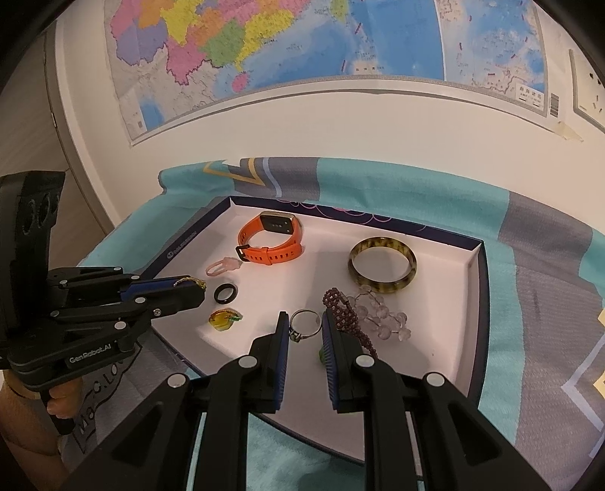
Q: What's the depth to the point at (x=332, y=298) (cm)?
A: 16.5 centimeters
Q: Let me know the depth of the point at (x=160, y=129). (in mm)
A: 402 millimeters
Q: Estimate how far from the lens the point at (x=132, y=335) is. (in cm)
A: 9.5 centimeters
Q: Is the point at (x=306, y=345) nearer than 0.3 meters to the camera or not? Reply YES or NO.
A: YES
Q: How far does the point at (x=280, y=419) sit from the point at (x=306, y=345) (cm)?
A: 5.7 centimeters
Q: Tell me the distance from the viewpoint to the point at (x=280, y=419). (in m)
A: 0.121 meters
